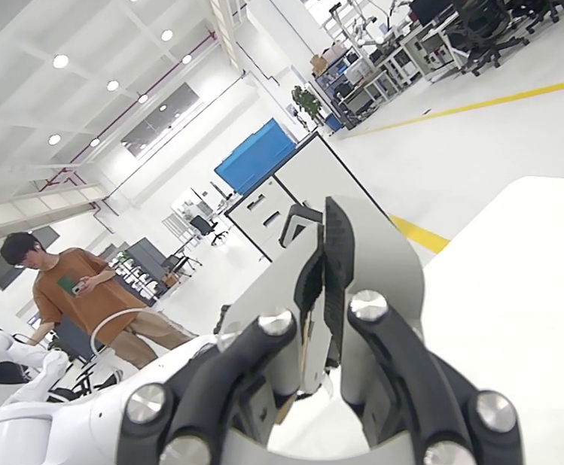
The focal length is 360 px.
> Hey, which is nearer the camera, pixel (295, 447) or pixel (158, 0)?
Pixel (295, 447)
> Guess how far pixel (68, 1) is from the lens.
3.82 m
> does pixel (498, 132) sit closer to the lens than pixel (187, 150) does
True or false?
True
> Is pixel (36, 208) nearer the camera than pixel (301, 17) is? True or false?
False
> how far is pixel (187, 150) from pixel (301, 17) in real life
2.82 m
